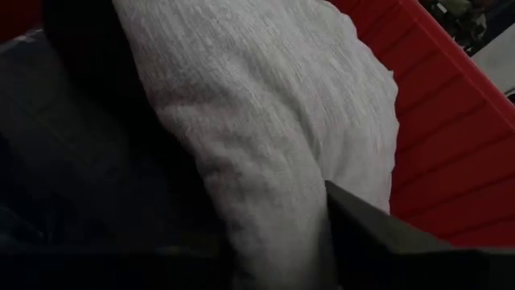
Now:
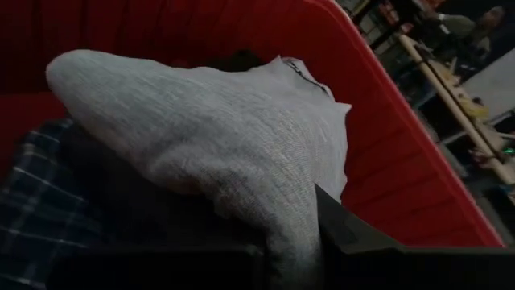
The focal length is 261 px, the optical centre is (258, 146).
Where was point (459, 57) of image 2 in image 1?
[458, 36]
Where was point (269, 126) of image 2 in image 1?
moved
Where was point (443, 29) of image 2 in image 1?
[441, 8]
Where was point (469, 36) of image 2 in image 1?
[468, 13]
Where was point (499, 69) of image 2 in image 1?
[498, 47]
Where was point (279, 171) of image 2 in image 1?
moved
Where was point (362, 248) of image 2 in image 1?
on the gripper
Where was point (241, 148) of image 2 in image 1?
moved
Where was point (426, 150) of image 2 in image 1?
[486, 95]
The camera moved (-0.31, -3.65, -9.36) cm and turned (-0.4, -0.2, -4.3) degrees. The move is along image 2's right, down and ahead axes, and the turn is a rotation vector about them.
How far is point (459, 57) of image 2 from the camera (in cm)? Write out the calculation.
Match in image 1: (458, 36)
Lens distortion: small
Without the rotation = (458, 36) rotated by (0.4, 0.2, 4.3) degrees = (468, 49)
Disparity in x = 468 - 459 = 9 px, too small to triangulate
Depth ≈ 238.4 cm
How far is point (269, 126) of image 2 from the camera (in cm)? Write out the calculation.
Match in image 1: it moved, so can't triangulate
Depth ≈ 7.9 cm
